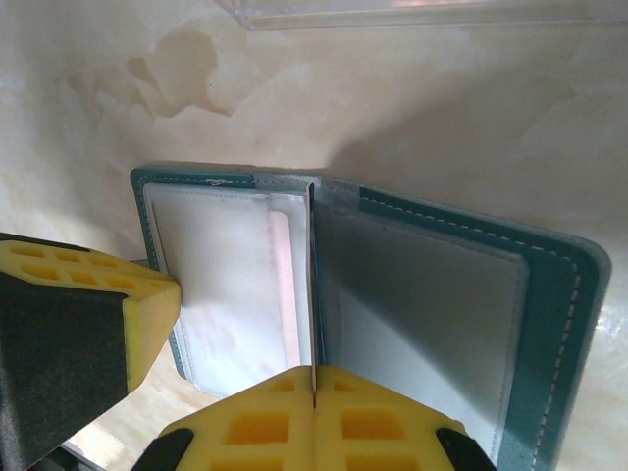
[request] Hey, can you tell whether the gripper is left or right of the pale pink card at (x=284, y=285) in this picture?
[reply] right
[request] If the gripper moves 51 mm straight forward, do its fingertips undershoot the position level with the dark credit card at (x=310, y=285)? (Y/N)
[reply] N
